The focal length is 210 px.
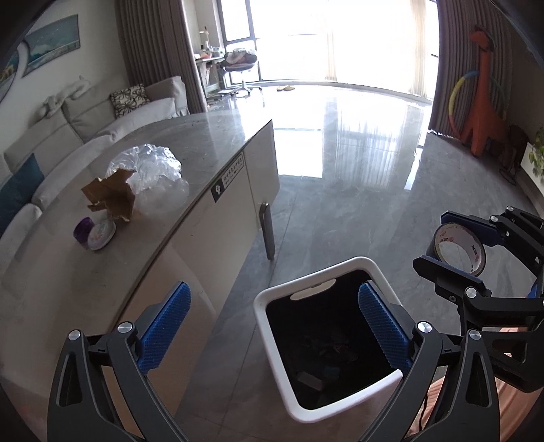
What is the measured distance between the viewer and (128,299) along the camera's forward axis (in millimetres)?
172

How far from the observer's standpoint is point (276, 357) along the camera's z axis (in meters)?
0.229

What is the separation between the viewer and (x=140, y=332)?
0.063m

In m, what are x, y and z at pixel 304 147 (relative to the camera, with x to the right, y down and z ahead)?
(0.202, -0.501, 1.229)

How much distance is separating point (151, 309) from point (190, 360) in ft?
1.002

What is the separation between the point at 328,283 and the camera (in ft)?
1.043

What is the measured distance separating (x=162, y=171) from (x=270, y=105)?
2215mm

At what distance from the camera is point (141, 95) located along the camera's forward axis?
1449mm

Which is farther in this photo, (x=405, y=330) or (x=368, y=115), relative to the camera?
(x=368, y=115)

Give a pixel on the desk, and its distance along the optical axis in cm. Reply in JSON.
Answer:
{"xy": [210, 136], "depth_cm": 42.6}

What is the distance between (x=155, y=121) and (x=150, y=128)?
1.037 metres

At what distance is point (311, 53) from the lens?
2.541m

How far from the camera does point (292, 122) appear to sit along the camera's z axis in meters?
1.598

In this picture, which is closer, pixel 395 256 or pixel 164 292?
pixel 164 292

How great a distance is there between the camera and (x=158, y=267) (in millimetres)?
215

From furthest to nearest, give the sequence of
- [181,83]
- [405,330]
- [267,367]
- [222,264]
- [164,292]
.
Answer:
[181,83], [267,367], [222,264], [164,292], [405,330]

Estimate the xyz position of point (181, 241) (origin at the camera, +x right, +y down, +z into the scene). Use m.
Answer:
(-0.118, 0.018, 0.254)

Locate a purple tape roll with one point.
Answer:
(83, 233)

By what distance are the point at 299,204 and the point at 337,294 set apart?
53.8 centimetres
